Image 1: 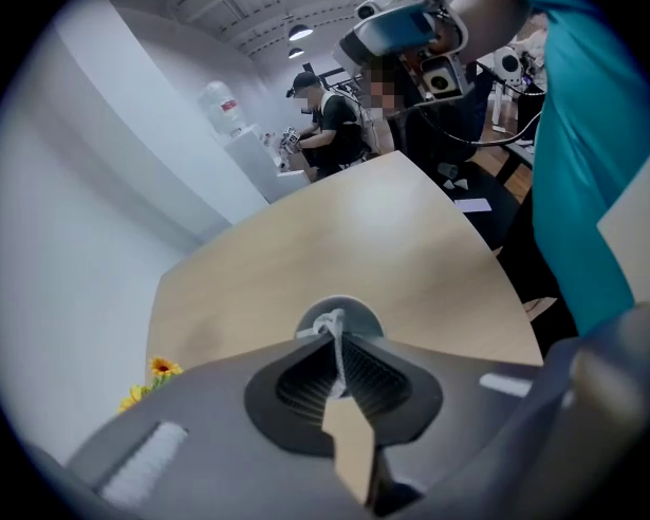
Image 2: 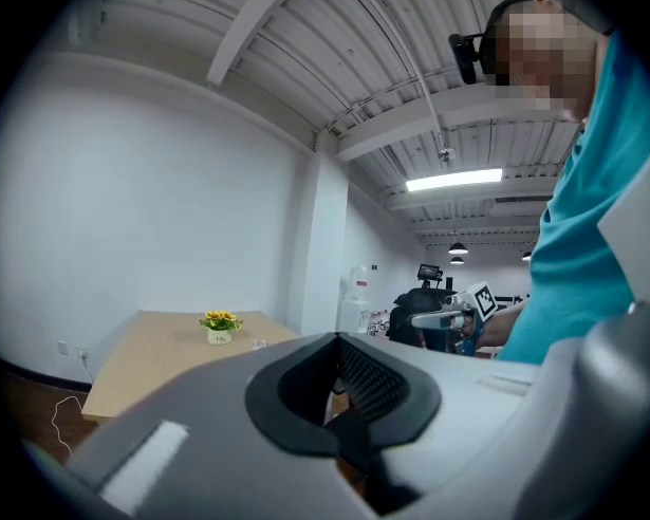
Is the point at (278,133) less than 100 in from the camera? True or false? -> True.
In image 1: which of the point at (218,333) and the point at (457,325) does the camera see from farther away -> point at (218,333)
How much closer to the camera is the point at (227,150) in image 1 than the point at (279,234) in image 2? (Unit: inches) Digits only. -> 21.1
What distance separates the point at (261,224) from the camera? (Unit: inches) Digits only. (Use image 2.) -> 57.2
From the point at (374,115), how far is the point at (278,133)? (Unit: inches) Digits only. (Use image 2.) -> 45.8
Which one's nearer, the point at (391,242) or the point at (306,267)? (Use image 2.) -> point at (306,267)
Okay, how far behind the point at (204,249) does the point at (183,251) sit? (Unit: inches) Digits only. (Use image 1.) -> 10.2
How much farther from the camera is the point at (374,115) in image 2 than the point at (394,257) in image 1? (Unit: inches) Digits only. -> 49.9
